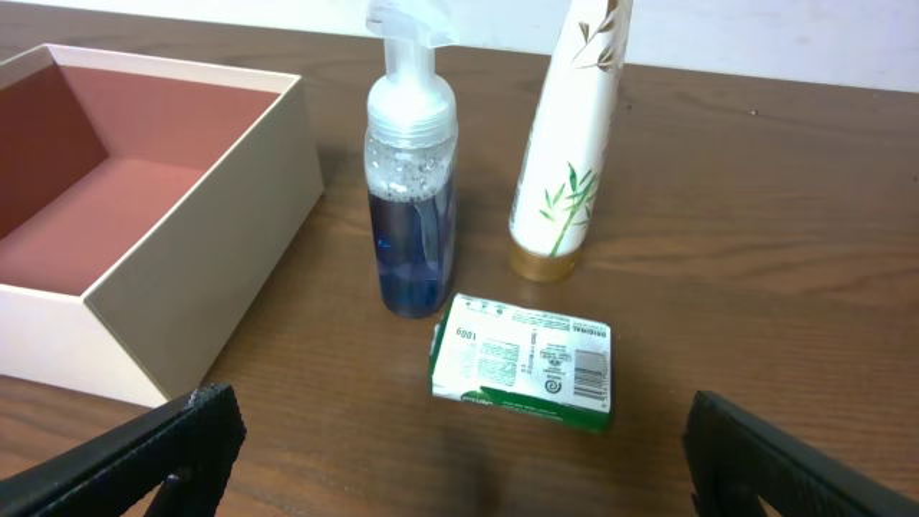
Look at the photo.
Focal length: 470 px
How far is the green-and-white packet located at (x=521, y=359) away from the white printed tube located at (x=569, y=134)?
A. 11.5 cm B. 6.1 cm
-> A
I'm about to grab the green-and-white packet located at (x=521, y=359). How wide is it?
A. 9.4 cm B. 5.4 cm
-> B
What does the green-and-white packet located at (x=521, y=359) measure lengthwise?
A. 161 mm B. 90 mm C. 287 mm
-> B
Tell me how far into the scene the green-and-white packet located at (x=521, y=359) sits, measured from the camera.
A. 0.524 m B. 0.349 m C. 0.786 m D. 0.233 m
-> D
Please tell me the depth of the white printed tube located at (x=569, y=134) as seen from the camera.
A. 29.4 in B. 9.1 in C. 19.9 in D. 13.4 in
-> B
